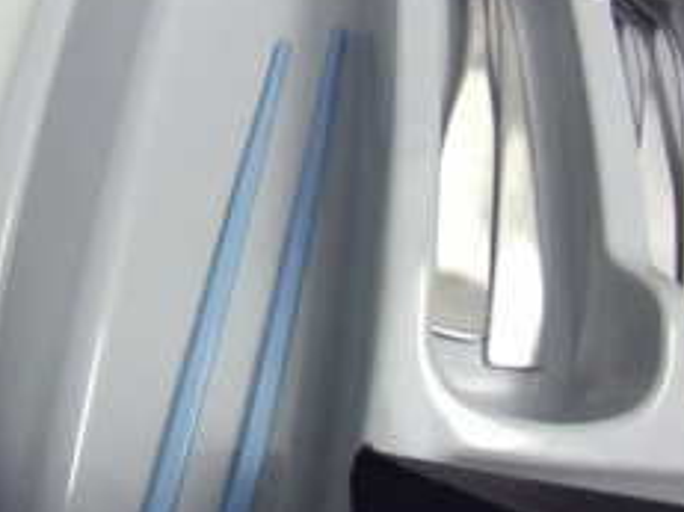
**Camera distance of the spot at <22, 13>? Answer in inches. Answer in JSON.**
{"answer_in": 7.8}

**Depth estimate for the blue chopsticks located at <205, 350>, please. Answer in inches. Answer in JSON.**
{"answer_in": 6.5}

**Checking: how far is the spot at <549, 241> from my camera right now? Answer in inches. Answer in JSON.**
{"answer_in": 7.4}

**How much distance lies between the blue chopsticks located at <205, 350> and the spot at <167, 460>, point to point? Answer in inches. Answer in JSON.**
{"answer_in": 1.1}

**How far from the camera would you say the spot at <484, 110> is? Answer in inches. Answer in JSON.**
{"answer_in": 7.7}

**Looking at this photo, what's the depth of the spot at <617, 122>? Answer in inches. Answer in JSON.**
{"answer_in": 7.1}

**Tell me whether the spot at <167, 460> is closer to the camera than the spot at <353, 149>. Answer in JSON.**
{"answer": true}

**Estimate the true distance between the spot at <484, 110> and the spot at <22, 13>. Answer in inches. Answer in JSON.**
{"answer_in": 6.0}

